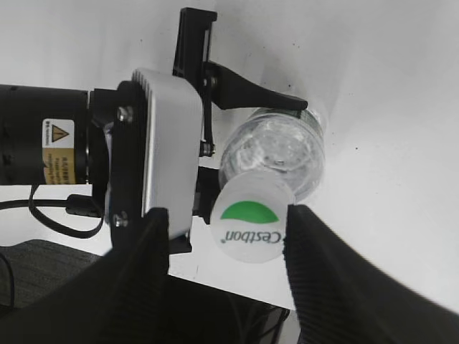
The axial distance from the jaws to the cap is 9 millimetres.
